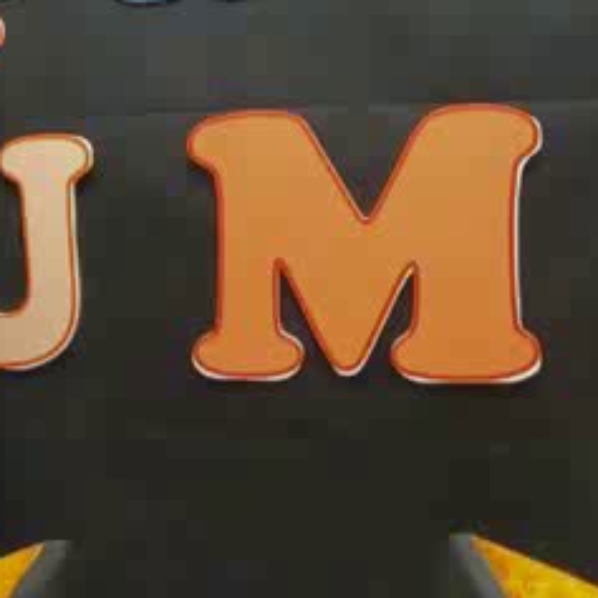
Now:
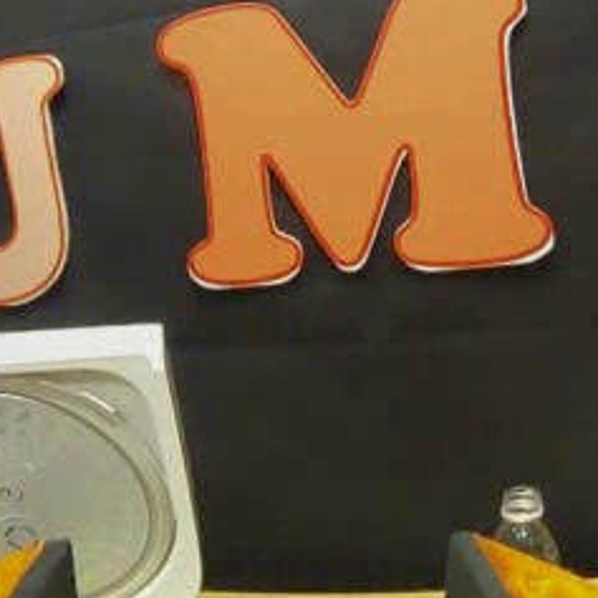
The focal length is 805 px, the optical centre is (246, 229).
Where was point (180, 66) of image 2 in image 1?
[206, 165]
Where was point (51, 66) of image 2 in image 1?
[81, 148]
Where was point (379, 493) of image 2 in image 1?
[348, 578]
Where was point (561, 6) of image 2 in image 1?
[574, 143]
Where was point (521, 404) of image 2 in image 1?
[494, 506]
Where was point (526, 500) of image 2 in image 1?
out of view
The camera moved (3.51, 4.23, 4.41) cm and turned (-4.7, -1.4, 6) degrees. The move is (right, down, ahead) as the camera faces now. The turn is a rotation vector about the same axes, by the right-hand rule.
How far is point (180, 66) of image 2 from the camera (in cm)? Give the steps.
Same point in image 1: (206, 165)
Lens distortion: too large to triangulate
Depth ≈ 83.9 cm
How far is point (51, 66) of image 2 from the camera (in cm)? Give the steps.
Same point in image 1: (81, 148)
Lens distortion: too large to triangulate
Depth ≈ 90.1 cm
